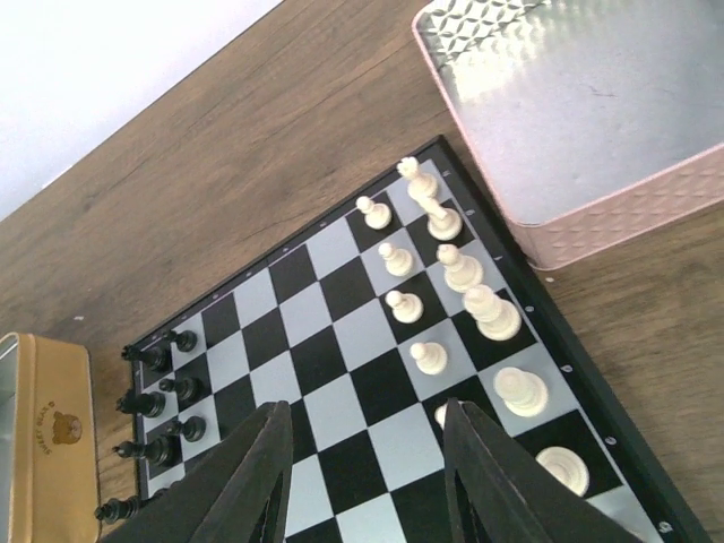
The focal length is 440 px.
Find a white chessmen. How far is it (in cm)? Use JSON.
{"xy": [464, 270], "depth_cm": 21.5}
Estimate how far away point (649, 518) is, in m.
0.161
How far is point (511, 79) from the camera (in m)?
0.276
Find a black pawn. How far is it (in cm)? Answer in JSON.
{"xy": [192, 429], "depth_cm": 27.1}
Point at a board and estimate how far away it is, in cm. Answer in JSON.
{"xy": [300, 328], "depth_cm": 26.9}
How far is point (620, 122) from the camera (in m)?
0.233
